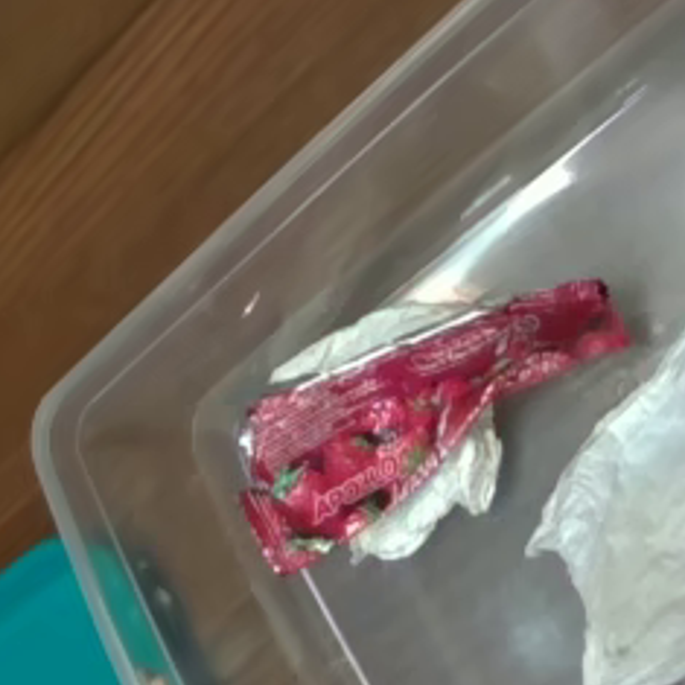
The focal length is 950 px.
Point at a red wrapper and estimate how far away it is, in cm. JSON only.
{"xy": [351, 438], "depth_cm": 31.5}
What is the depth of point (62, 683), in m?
0.44
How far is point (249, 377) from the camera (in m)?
0.39
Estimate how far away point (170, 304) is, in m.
0.29
